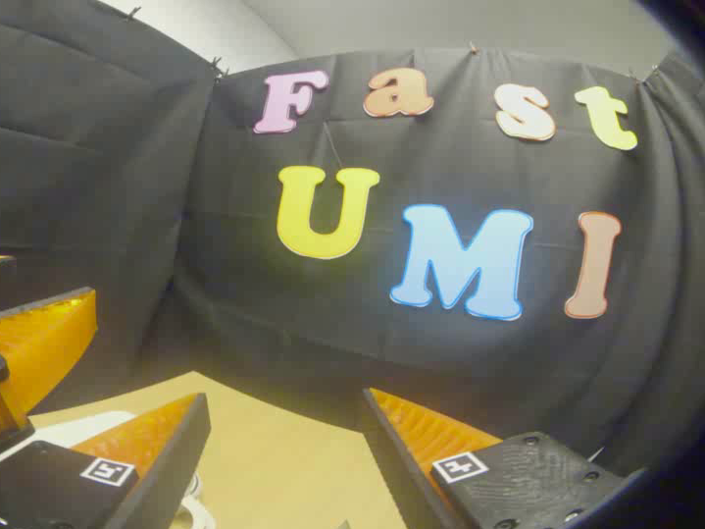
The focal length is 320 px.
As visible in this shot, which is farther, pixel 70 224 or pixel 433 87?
pixel 433 87

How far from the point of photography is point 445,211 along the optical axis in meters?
0.83

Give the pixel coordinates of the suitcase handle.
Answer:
[189,522]

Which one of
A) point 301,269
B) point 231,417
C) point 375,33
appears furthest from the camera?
point 375,33

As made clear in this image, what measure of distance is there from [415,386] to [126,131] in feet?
4.08

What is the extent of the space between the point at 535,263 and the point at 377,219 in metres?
0.47

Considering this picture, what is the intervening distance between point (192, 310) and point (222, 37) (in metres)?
1.86

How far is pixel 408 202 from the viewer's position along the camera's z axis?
866 millimetres

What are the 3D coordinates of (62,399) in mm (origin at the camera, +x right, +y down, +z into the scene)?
(-927, 554, 617)

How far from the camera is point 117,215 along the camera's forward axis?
79.1 centimetres

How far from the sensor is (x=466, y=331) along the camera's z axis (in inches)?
29.70

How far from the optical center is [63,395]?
2.047 feet

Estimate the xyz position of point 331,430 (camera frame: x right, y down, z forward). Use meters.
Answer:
(-0.026, 0.435, 0.639)

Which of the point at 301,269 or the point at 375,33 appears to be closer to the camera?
the point at 301,269

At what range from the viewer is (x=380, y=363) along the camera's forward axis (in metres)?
0.79

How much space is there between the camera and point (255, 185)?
994 millimetres

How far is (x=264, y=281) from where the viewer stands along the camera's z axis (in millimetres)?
920

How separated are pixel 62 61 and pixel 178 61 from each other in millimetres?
513
